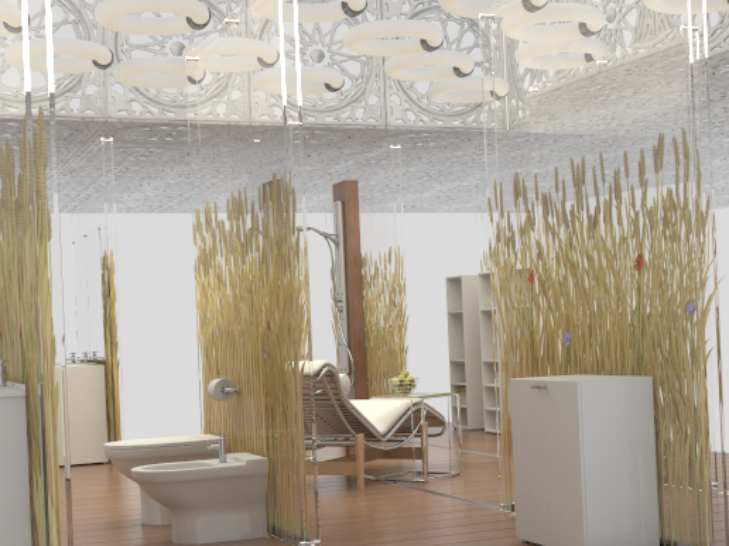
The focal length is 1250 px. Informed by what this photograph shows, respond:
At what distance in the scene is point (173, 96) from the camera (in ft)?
34.9

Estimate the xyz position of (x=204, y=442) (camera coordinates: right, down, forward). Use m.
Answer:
(-0.84, 0.90, 6.62)

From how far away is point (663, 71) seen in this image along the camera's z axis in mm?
5041

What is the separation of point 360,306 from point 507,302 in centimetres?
543

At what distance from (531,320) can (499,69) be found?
1.30m

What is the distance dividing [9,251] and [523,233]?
2.62 m

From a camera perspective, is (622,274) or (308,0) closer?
(622,274)

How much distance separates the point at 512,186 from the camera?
627cm

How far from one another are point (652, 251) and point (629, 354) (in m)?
0.47

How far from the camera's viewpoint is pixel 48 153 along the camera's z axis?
4003mm

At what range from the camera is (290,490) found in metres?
5.67

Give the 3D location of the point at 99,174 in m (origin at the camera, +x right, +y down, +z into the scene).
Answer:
(-2.12, -0.79, 10.20)

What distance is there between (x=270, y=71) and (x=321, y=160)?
24.2 feet

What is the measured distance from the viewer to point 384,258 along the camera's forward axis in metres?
11.2

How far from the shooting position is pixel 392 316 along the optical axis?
36.4 ft

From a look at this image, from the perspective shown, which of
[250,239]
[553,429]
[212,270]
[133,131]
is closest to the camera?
[553,429]

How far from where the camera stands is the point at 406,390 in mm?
8077

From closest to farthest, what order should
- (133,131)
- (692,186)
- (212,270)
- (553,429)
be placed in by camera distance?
(692,186) → (553,429) → (212,270) → (133,131)

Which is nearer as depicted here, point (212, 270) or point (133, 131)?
point (212, 270)

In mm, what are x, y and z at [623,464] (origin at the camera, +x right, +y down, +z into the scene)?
(1059, 785, 5050)

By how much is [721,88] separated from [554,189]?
4.65 m

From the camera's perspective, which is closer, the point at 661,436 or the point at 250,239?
the point at 661,436

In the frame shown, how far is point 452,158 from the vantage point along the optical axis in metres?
13.4
